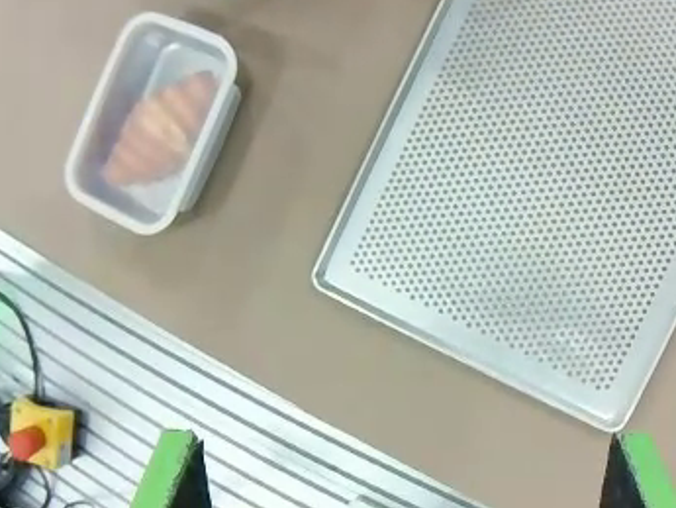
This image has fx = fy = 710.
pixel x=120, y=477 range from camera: 87 cm
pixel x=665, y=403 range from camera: 57 cm
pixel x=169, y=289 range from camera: 69 cm
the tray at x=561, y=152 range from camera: 59 cm
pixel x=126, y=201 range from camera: 68 cm
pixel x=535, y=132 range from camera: 60 cm
